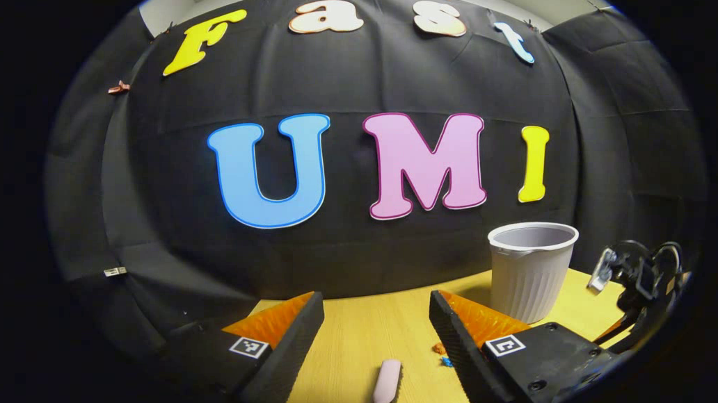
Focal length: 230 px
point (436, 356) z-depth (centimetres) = 32
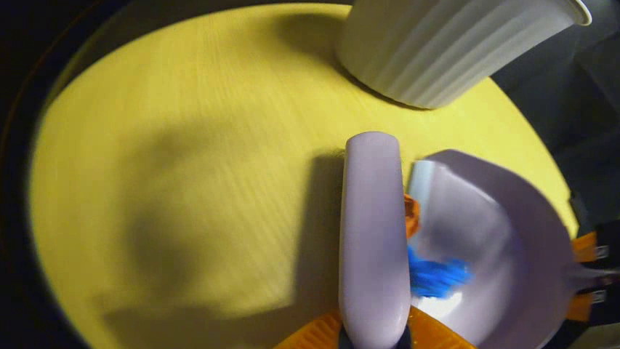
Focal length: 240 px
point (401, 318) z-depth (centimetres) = 8
